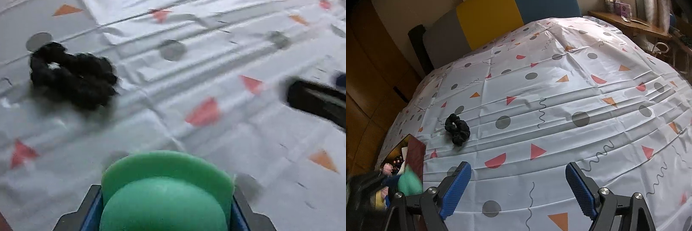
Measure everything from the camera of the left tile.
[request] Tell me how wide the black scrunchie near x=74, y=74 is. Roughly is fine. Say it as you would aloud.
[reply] forty-seven millimetres
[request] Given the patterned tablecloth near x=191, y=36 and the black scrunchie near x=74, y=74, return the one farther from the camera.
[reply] the patterned tablecloth
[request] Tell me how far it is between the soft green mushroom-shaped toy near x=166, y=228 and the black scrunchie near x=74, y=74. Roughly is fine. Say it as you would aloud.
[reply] one hundred seventy-four millimetres
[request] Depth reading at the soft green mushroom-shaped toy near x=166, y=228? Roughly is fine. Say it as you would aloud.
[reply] eighty-three millimetres
